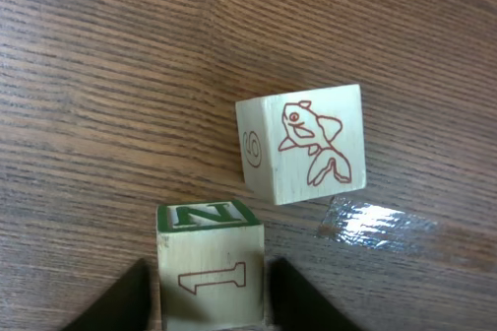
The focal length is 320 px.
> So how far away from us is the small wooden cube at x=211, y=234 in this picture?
Depth: 86 mm.
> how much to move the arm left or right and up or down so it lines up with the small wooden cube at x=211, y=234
0 mm left and 17 mm up, then it's aligned.
